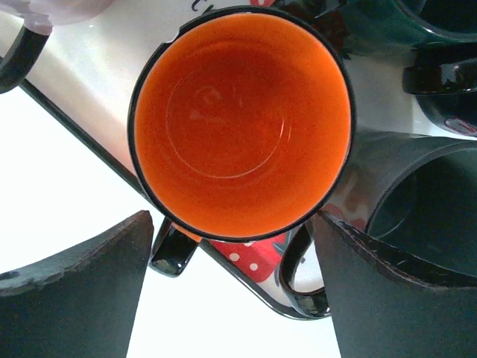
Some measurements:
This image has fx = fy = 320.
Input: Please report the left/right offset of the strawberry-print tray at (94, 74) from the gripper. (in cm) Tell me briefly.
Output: Estimate: 8.1 centimetres to the left.
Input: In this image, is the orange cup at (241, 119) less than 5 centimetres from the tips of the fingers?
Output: No.
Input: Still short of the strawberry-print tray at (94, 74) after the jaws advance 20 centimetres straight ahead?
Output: No.
